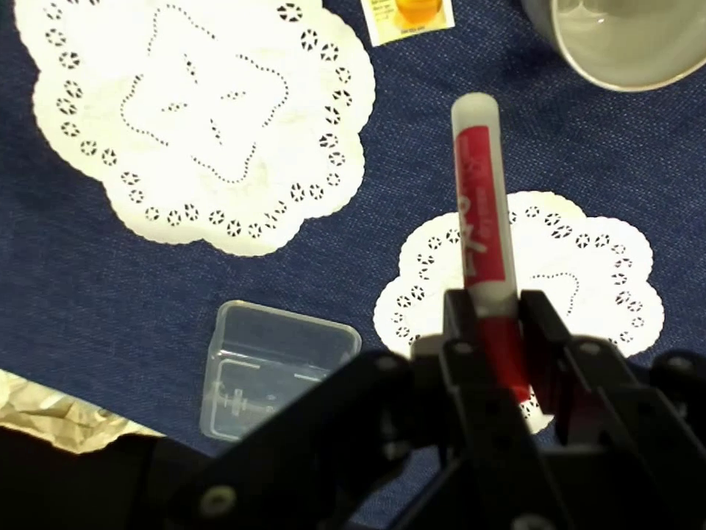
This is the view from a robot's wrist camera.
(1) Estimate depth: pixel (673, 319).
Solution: approximately 18.1 in
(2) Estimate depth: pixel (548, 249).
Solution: approximately 17.0 in
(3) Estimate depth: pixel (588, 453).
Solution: approximately 3.6 in
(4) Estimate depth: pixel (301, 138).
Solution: approximately 15.8 in
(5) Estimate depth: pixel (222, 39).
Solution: approximately 14.5 in
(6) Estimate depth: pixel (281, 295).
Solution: approximately 19.0 in
